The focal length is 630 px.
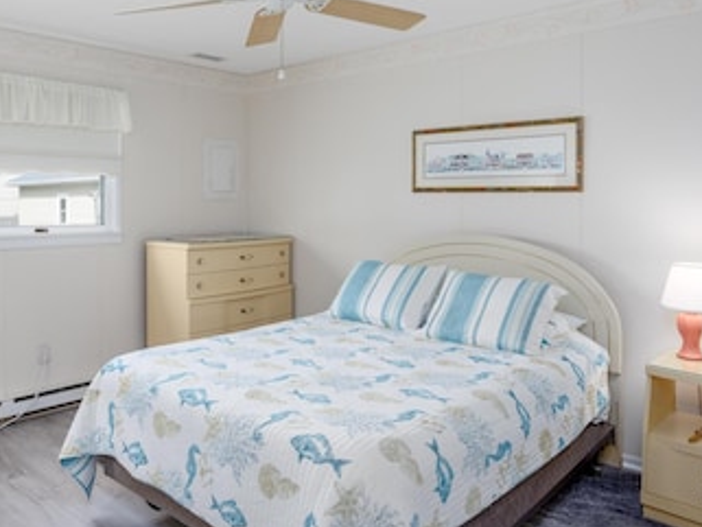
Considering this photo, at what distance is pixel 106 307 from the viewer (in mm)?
4410

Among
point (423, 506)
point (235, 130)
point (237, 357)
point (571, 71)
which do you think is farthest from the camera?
point (235, 130)

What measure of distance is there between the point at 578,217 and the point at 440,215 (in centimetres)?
85

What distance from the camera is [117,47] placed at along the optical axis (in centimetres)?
417

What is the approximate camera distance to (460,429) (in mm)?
2418

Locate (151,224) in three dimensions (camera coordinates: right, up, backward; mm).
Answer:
(-1531, 304, -4674)

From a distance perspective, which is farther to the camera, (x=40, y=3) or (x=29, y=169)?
(x=29, y=169)

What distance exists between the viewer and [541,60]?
3774 millimetres

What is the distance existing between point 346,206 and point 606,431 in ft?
7.17

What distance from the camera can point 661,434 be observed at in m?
3.12

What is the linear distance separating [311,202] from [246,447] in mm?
2935

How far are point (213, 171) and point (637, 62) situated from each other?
10.2 feet

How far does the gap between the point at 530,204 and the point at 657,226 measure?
67 cm

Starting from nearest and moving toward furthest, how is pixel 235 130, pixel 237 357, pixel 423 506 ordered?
pixel 423 506 → pixel 237 357 → pixel 235 130

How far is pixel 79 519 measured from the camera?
278cm

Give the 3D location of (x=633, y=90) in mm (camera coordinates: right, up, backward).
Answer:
(1474, 932, -3506)

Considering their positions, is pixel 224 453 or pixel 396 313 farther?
pixel 396 313

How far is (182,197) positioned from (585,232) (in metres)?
2.89

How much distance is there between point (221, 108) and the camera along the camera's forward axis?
16.8 ft

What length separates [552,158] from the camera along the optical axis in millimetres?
3795

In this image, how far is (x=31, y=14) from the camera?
338 cm

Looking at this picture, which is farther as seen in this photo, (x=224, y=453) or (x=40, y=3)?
(x=40, y=3)

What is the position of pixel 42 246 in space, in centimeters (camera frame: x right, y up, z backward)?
(-206, 12, -400)
